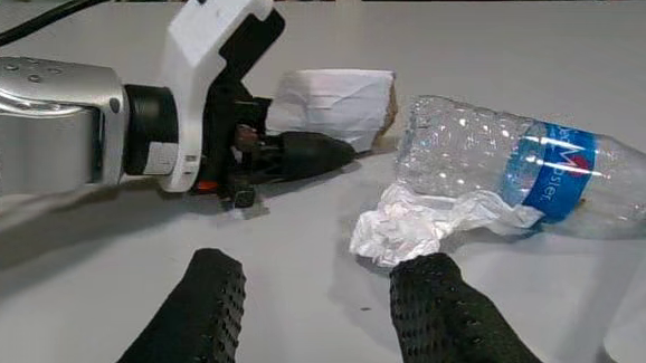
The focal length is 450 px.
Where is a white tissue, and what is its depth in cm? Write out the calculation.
Location: (339, 103)
Endpoints: (276, 94), (387, 113)
Size in pixels = √((387 - 276)² + (113 - 94)²) = 113 px
Real size ≈ 6.8 cm
Depth = focal length × real size / size in pixels = 450 × 6.8 / 113 = 27.1 cm
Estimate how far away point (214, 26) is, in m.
0.20
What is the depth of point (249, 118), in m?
0.23
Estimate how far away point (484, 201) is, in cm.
22.2
